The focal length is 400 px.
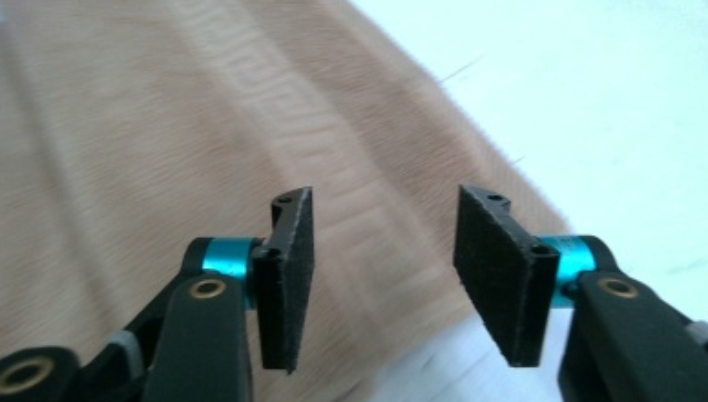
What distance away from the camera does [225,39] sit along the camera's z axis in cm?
24.3

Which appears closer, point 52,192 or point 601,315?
point 601,315

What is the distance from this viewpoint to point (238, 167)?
0.192 meters

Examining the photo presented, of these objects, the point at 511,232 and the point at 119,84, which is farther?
the point at 119,84

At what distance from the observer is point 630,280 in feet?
0.235

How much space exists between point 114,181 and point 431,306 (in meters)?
0.164

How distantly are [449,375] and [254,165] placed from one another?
0.410ft

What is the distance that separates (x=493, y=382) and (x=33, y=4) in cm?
38.4

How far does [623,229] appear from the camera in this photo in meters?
0.162

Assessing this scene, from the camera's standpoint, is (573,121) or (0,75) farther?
(0,75)

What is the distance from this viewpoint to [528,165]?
0.590 ft

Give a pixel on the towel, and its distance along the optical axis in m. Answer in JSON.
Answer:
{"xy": [185, 150], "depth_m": 0.200}

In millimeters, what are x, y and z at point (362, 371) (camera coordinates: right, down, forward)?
(3, 61, 142)

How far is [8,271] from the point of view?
0.176 m

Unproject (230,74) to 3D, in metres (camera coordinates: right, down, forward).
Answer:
(-0.071, -0.073, 0.226)

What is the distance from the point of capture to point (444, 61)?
21.5 centimetres

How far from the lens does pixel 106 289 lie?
166mm

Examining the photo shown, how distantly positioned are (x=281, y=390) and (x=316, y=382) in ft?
0.042
